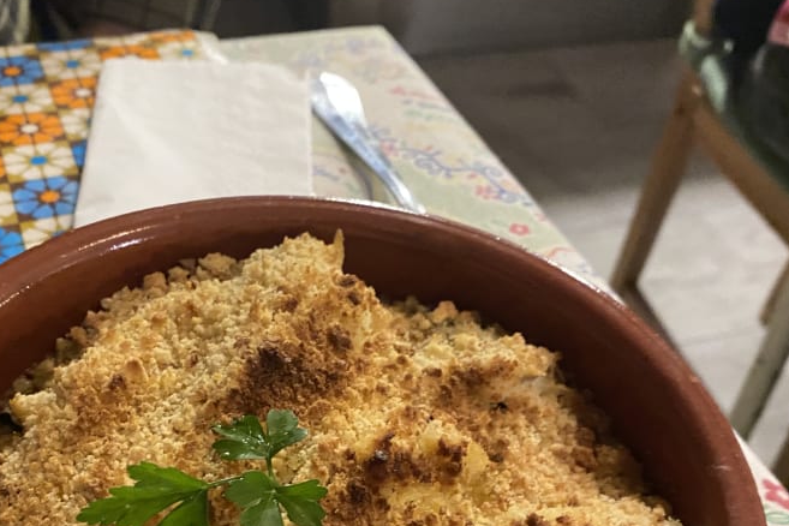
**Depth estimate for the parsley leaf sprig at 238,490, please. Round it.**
Somewhere near 35 centimetres.

